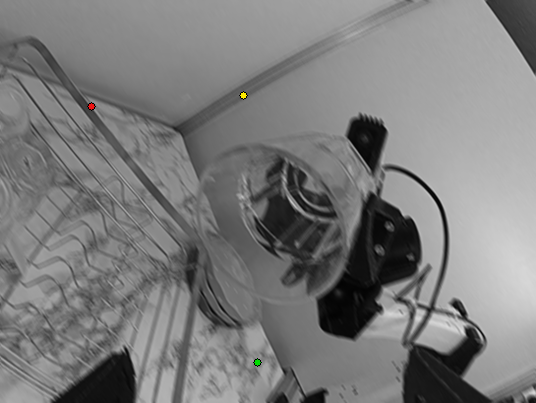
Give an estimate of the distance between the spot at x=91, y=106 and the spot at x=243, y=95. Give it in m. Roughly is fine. About 0.42m.
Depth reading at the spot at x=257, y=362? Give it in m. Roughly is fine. About 0.69m.
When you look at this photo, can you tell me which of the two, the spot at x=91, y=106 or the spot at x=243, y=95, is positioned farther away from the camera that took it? The spot at x=243, y=95.
